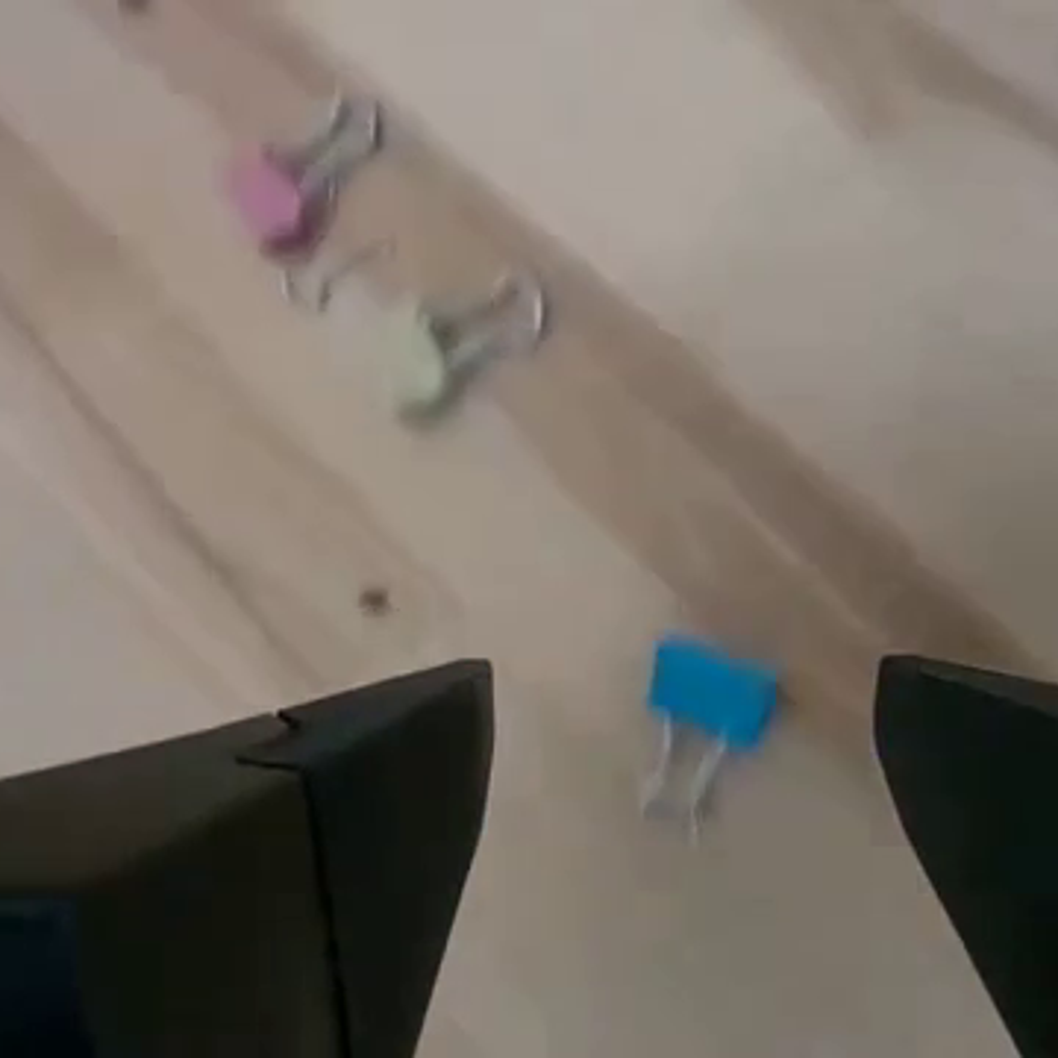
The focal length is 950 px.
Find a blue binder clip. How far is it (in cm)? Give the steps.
Pixel: (715, 689)
Endpoints: (662, 810), (724, 654)
Size in the image = √((724 - 662)² + (810 - 654)²) = 168 px
Physical size ≈ 2.3 cm
Depth = focal length × physical size / size in the image = 950 × 2.3 / 168 = 13.0 cm
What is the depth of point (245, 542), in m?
0.147
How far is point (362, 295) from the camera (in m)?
0.138
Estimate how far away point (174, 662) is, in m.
0.154
